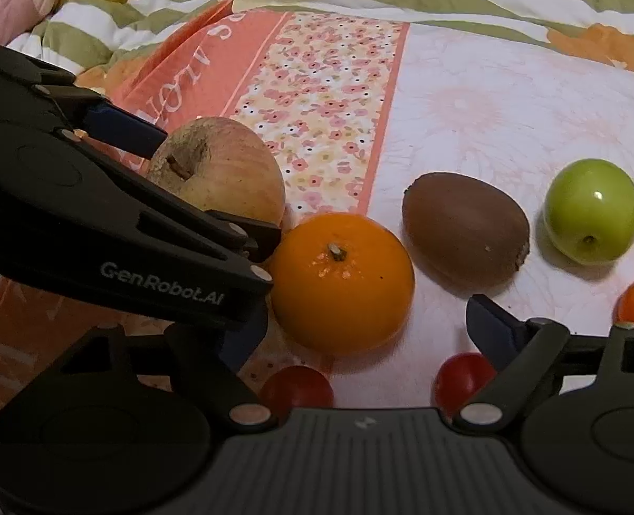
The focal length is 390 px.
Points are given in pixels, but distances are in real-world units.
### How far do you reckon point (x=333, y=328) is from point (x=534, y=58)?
11 in.

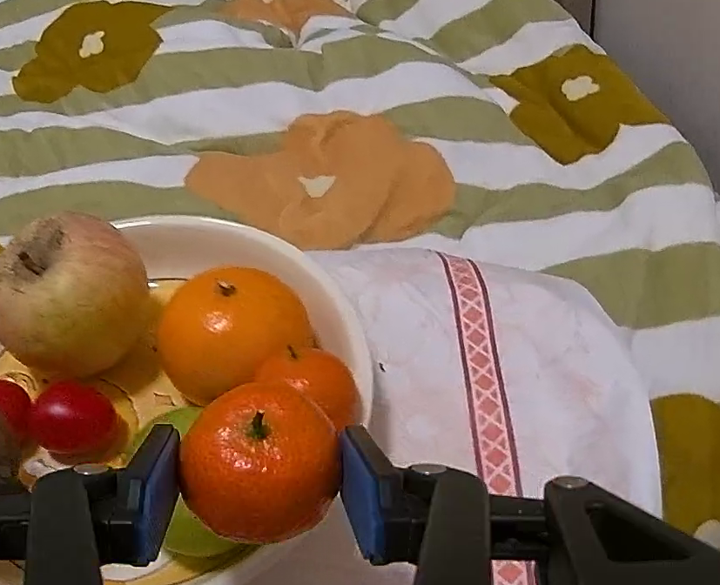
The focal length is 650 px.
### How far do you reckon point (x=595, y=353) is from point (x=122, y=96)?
28 in.

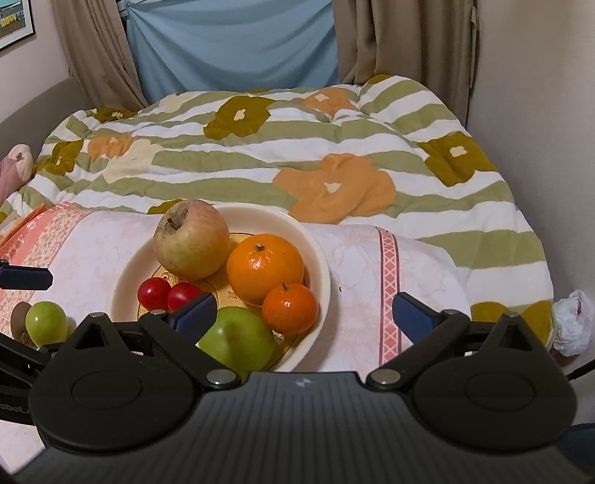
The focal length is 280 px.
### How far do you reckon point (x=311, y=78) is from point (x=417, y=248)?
51 in.

